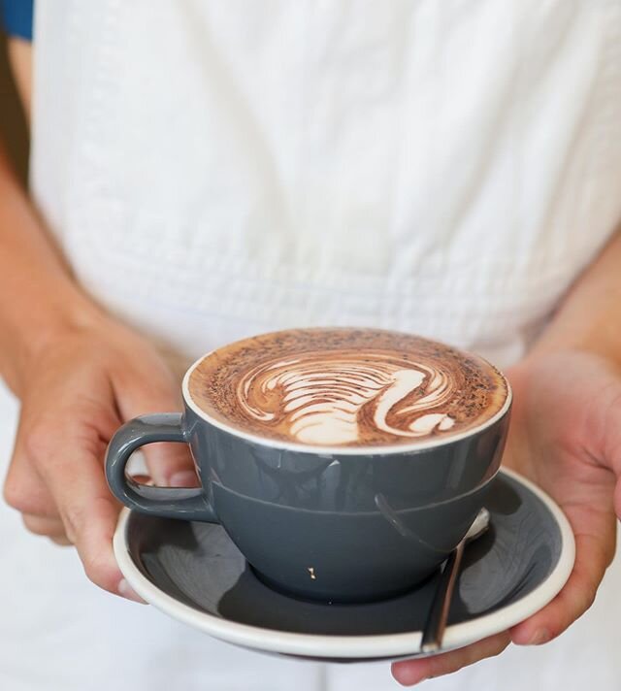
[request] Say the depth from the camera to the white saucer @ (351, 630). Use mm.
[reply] The range from the camera to the white saucer @ (351, 630) is 428 millimetres.
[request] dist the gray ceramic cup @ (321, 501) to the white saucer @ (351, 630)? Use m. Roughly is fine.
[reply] The distance from the gray ceramic cup @ (321, 501) to the white saucer @ (351, 630) is 0.05 metres.
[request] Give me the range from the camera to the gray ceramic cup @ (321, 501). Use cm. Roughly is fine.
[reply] The distance between the lens and the gray ceramic cup @ (321, 501) is 41 centimetres.
